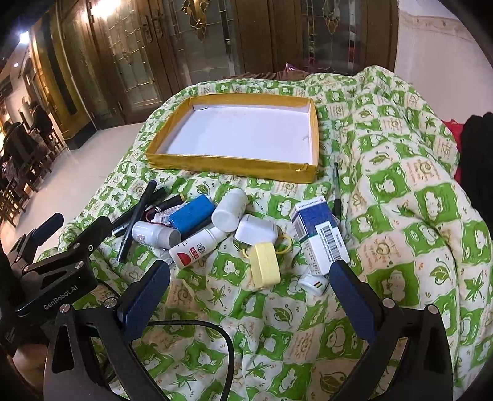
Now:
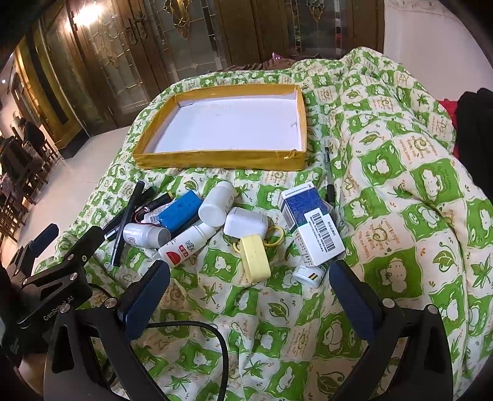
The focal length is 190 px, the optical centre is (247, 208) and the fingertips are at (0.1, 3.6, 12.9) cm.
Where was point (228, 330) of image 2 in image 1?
[234, 331]
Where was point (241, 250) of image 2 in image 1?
[251, 256]
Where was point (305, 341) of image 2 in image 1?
[308, 345]
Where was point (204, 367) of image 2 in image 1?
[209, 366]
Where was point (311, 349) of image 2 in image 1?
[314, 352]
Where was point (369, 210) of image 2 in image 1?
[374, 226]
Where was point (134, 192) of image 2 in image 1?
[145, 191]
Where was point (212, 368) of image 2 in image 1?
[217, 368]
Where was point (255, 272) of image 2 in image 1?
[266, 277]
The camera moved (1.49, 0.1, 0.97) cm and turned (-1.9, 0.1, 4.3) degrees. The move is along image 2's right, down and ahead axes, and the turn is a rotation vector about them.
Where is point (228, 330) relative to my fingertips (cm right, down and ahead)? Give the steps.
In image 1: (234, 331)
Lens distortion: too large to triangulate
Depth by eye ~ 16.0 cm
Right of the camera ~ -1.9 cm
Down from the camera ~ 12.1 cm
Offset = (right, down, depth) - fingertips = (-1.9, 12.1, 16.0) - (0.1, 3.6, 12.9) = (-2.0, 8.5, 3.1) cm
If I closed now, would that point be between the fingertips? no
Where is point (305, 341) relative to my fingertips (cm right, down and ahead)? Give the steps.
In image 1: (308, 345)
Lens distortion: too large to triangulate
Depth by eye ~ 12.9 cm
Right of the camera ~ 5.1 cm
Down from the camera ~ 11.6 cm
Offset = (right, down, depth) - fingertips = (5.1, 11.6, 12.9) - (0.1, 3.6, 12.9) = (5.0, 8.0, 0.0) cm
If I closed now, would that point be between the fingertips? no
